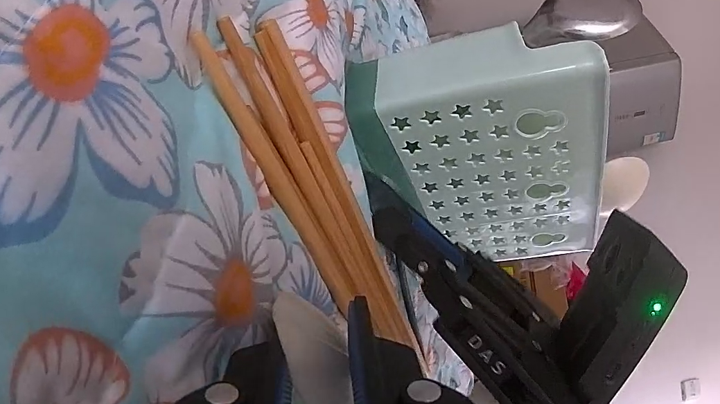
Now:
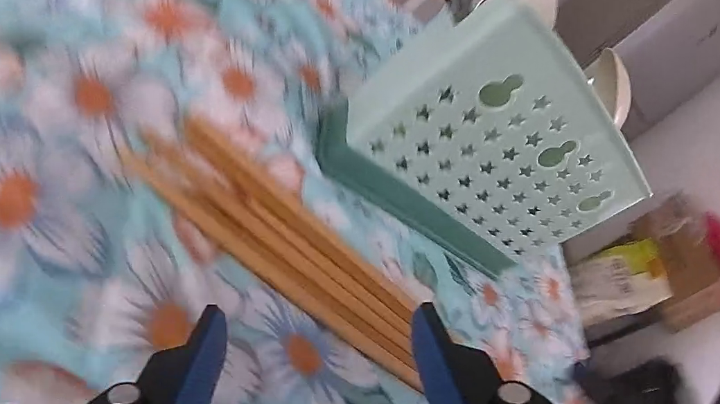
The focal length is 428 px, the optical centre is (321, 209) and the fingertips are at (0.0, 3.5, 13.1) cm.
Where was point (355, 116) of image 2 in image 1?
[386, 85]
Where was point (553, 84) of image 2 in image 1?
[580, 135]
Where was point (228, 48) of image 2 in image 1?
out of view
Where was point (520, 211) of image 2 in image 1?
[484, 224]
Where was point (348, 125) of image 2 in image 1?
[377, 91]
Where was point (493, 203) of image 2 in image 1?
[466, 210]
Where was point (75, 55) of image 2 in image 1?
out of view
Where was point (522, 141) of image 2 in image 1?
[525, 169]
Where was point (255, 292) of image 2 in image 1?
[297, 253]
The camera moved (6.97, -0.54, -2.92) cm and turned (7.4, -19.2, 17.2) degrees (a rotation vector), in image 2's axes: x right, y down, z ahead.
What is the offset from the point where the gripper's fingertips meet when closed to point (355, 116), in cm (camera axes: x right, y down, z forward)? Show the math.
Same point in image 1: (386, 85)
Lens distortion: small
Corrected for the turn = (386, 85) rotated by (-7.4, 19.2, -17.2) degrees = (503, 97)
Parallax in x = 503 − 355 = 148 px
Pixels from centre = 503 − 321 = 182 px
Depth = (focal length × move right − pixels from centre × move ahead) / parallax = (428 × 6.97 − 182 × (-2.92)) / 148 = (2983.16 − (-531.44)) / 148 = 3514.6 / 148 = 23.7 cm
Right of the camera = (x − centre x) × depth / focal length = (355 − 321) × 23.7 / 428 = 1.9 cm
Down from the camera = (y − centre y) × depth / focal length = (116 − 209) × 23.7 / 428 = -5.1 cm
From the fingertips = (right, down, depth) − fingertips = (1.9, -5.1, 23.7) − (0.0, 3.5, 13.1) = (1.9, -8.6, 10.6) cm
If I closed now, would that point be between the fingertips? no
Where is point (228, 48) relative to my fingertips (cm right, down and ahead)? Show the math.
Same point in image 1: out of view, so can't triangulate
Estimated depth ≈ 20.4 cm
Right of the camera ≈ -4.8 cm
Down from the camera ≈ -8.3 cm
From the fingertips = (right, down, depth) − fingertips = (-4.8, -8.3, 20.4) − (0.0, 3.5, 13.1) = (-4.8, -11.8, 7.3) cm
If I closed now, would that point be between the fingertips? no
